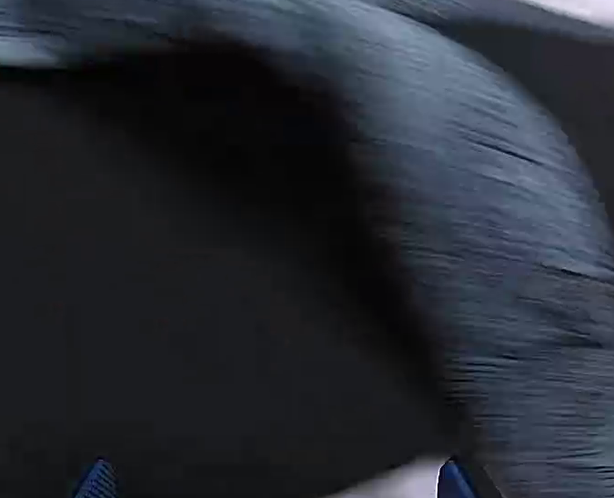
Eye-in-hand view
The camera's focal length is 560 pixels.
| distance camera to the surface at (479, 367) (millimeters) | 146 |
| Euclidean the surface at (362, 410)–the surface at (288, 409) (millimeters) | 22 |
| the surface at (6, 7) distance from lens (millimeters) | 150 |
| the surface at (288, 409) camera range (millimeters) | 147 |
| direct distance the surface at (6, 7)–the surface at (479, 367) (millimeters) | 179 |
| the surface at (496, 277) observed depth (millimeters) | 147 |
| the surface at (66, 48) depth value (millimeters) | 155 |
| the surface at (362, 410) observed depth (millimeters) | 153 |
